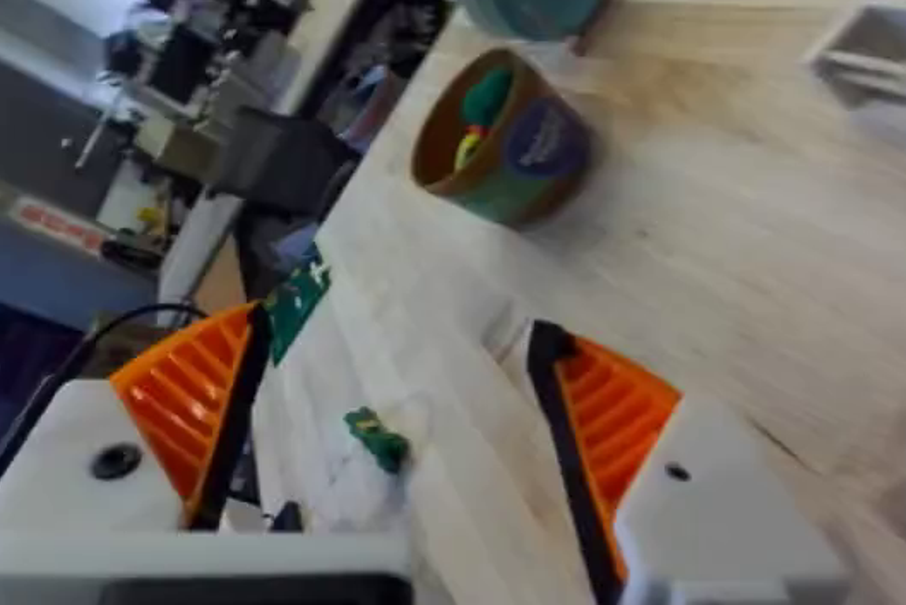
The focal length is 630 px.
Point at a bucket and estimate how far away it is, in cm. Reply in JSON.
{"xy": [523, 173], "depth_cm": 50.1}
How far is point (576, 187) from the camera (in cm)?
52.5
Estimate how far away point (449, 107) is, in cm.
59.7
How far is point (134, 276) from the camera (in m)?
3.217
